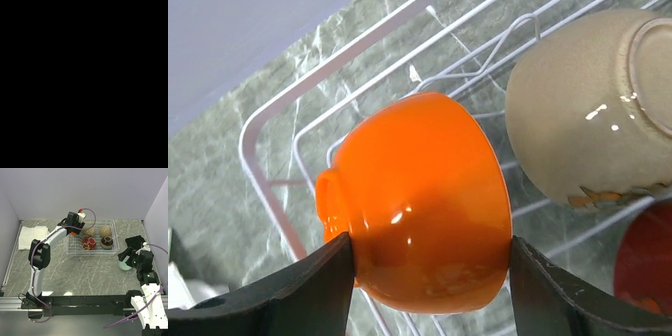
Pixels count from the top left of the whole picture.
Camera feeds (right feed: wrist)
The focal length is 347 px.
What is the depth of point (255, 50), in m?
0.306
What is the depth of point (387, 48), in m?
0.294
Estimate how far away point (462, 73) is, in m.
0.281
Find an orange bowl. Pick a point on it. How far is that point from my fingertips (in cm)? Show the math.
Where the fingertips would meet: at (435, 243), depth ≈ 14.9 cm
Orange bowl: at (420, 204), depth ≈ 13.2 cm
Forward = object depth - fingertip depth = 13.2 - 14.9 = -1.7 cm
Right of the fingertips ≈ -0.5 cm
Down from the fingertips ≈ -1.7 cm
Total distance = sqrt(forward^2 + right^2 + down^2) = sqrt((-1.7)^2 + (-0.5)^2 + (-1.7)^2) = 2.5 cm
